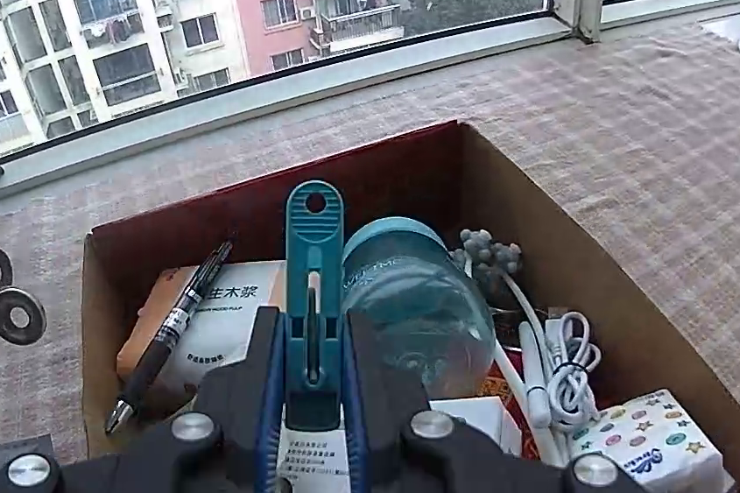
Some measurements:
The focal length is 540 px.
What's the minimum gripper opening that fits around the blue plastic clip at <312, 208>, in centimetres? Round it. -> 1 centimetre
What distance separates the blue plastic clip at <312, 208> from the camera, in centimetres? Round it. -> 13 centimetres
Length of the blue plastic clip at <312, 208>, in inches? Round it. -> 2 inches
